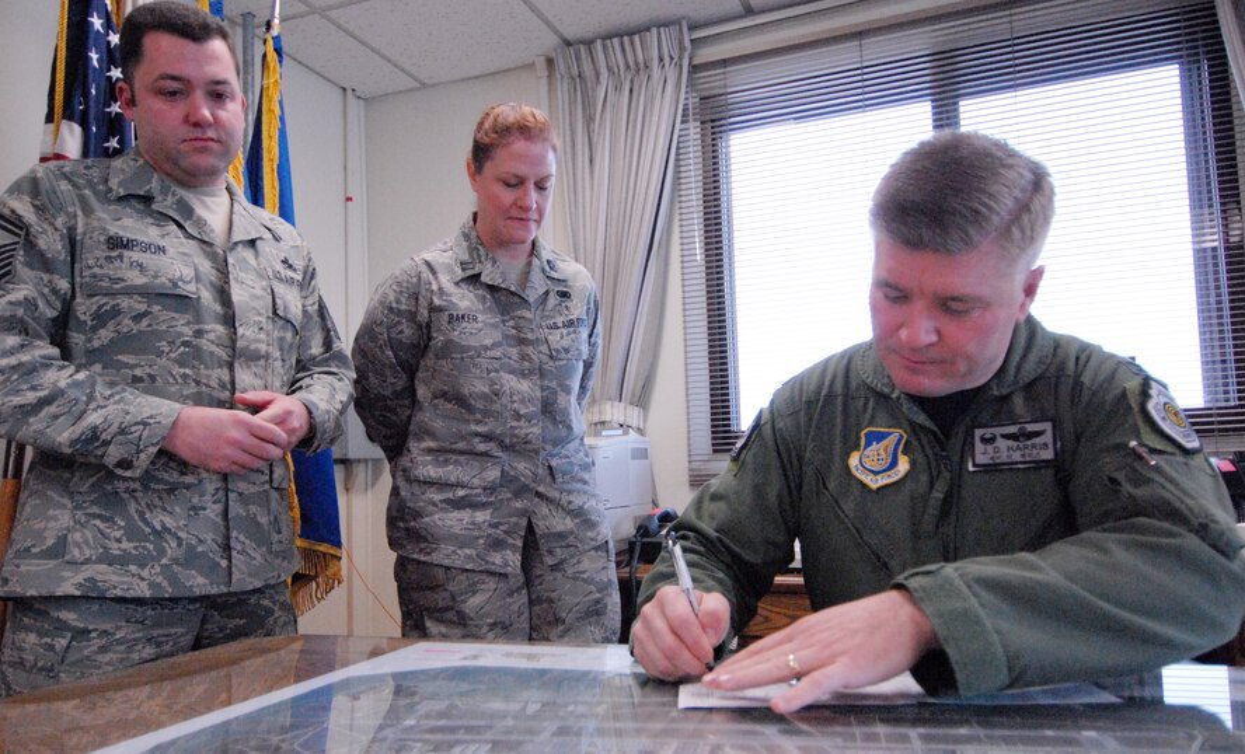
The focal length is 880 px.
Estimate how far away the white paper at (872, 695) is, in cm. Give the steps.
Endpoints: (678, 692), (1097, 687)
True size ~ 36.7 cm
Size in the image = sqrt((1097 - 678)**2 + (692 - 687)**2) = 419 px
Distance from the camera = focal length * true size / size in the image = 880 * 36.7 / 419 = 77.1 cm
